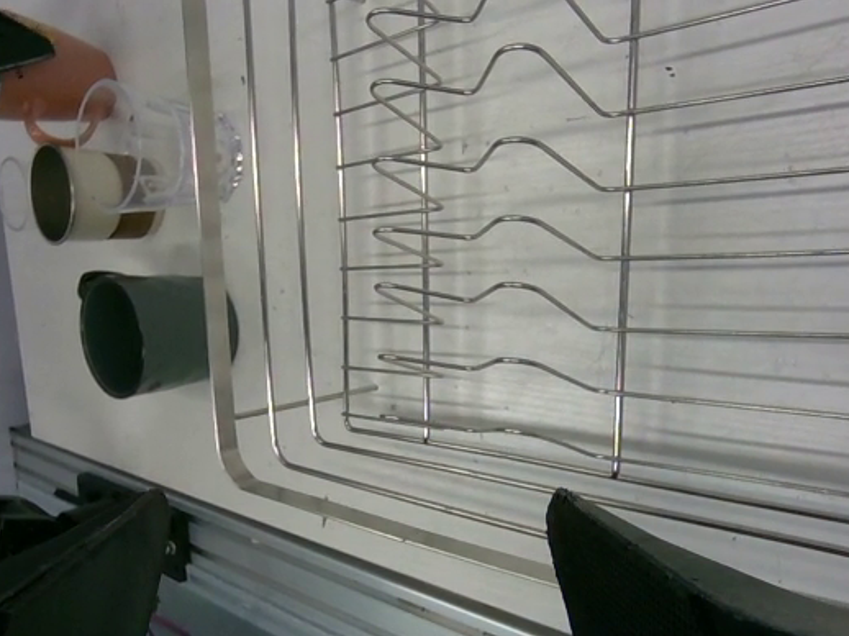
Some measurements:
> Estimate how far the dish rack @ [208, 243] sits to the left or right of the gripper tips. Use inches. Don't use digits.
Three inches left
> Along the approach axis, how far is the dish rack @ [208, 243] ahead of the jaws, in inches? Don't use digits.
Eight inches
